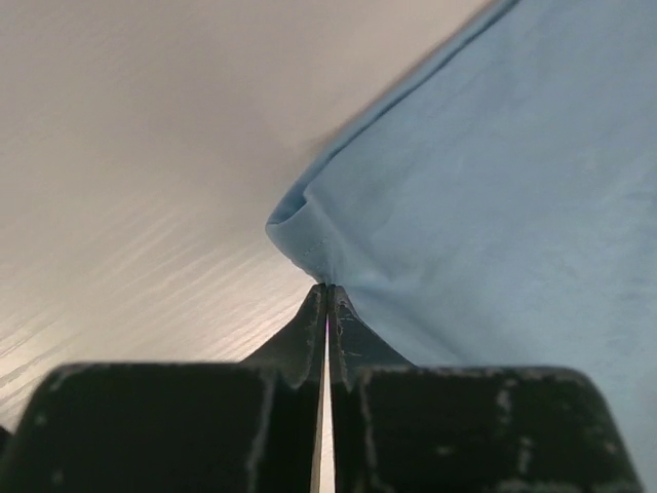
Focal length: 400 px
The spot at pixel (155, 282) and the spot at pixel (82, 207): distance? (in centimetres) Digits only.

4.0

Estimate the real-world distance between the spot at pixel (591, 281) and the spot at pixel (381, 283). (in centimetres) Digits only.

12.1

Distance from the spot at pixel (643, 128) to the spot at pixel (626, 218)? (in centimetres) Digits only.

4.5

What distance separates the spot at pixel (82, 207) from the camera? (in centimetres) Digits only.

15.5

